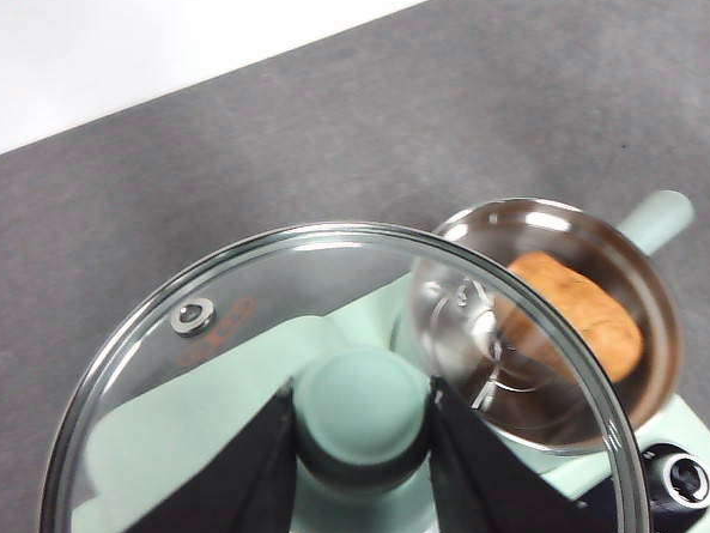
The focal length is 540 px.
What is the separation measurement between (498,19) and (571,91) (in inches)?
5.19

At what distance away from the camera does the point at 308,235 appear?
178 millimetres

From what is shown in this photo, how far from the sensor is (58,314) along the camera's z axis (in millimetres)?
437

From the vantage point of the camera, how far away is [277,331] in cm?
17.2

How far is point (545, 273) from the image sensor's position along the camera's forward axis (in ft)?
1.05

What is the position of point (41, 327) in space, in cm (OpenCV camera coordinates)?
(-24.5, 4.8, 43.1)

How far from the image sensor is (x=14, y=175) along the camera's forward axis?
500mm

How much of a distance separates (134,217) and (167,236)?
0.118ft

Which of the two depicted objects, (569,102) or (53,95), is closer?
(53,95)

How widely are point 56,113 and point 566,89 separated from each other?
51.9 cm

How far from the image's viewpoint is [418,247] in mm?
181

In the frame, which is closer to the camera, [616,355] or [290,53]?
[616,355]

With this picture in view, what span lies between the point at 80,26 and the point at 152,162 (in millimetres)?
123

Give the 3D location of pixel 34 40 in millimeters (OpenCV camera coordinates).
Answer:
(-261, -184, 448)

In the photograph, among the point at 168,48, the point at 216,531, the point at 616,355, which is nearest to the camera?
the point at 216,531

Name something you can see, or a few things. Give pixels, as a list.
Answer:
- potato (575, 312)

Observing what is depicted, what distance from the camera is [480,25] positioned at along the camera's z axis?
641 millimetres

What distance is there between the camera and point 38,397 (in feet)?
1.33
